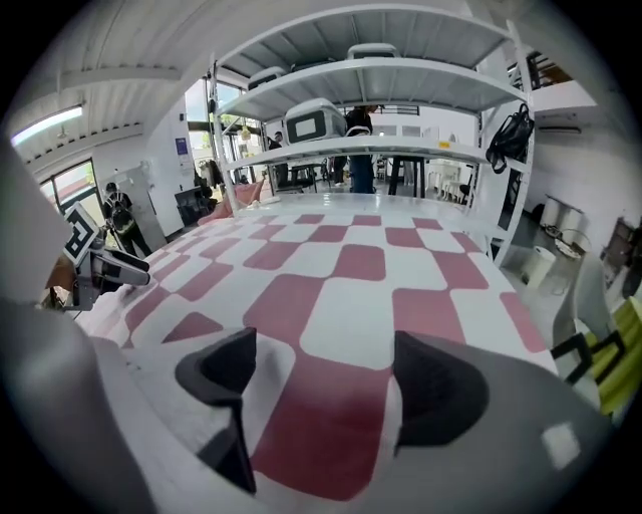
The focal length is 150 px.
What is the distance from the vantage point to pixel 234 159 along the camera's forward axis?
436.6 centimetres

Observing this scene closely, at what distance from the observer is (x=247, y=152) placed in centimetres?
87.7

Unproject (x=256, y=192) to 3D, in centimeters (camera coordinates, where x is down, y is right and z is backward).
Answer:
(-72.9, -72.7, -154.3)

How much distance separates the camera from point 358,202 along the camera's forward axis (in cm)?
104.9

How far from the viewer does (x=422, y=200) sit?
3.623ft

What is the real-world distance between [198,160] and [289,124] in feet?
14.945

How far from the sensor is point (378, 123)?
463.5 cm

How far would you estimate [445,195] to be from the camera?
8.873 ft

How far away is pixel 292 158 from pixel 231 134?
17.764 ft

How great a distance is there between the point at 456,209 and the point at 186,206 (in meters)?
4.660

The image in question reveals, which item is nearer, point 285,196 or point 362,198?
point 362,198

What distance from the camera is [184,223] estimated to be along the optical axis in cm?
282.5

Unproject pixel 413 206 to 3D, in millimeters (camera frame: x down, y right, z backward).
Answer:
(-364, 656, -952)

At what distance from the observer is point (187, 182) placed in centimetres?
294.2

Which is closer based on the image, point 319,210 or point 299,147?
point 299,147

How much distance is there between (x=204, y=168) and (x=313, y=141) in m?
4.554

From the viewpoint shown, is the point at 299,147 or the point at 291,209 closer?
the point at 299,147

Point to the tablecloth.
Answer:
(351,302)
